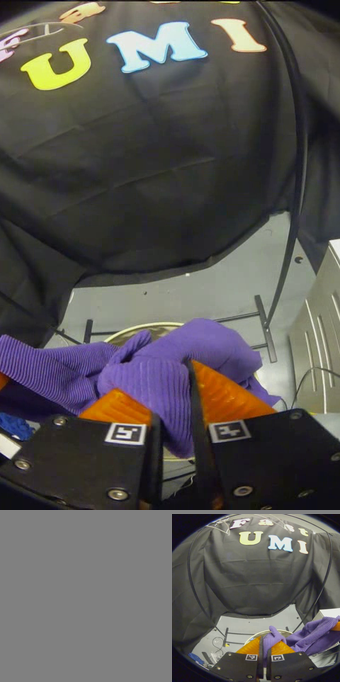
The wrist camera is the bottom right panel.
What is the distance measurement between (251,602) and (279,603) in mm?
458

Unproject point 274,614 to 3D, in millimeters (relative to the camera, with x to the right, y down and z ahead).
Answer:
(317, 326, 1198)

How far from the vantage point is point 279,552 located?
29.55 inches

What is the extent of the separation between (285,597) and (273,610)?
32.3 cm

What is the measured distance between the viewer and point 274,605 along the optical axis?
117.9 centimetres

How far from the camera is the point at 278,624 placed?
3.339 feet

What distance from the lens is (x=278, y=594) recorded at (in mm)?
1061

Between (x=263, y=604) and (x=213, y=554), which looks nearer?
(x=213, y=554)

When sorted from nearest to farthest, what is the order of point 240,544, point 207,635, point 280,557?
point 240,544, point 280,557, point 207,635

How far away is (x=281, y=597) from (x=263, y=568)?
0.560 meters

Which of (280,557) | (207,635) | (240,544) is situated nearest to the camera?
(240,544)

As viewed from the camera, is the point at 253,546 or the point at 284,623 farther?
the point at 284,623

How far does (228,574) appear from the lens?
844 mm

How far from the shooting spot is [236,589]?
96.2 cm

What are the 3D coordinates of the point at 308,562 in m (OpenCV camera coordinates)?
(0.790, -0.651, 0.823)

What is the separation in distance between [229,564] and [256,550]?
369mm

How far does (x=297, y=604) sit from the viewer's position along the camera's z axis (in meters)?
1.197

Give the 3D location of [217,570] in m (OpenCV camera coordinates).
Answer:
(-0.494, -0.393, 0.787)

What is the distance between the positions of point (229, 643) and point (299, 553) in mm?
1770

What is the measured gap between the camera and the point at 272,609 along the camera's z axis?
4.010 feet

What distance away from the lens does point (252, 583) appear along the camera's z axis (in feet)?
3.078

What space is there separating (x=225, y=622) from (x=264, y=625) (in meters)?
0.656

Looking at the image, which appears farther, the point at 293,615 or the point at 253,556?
the point at 293,615
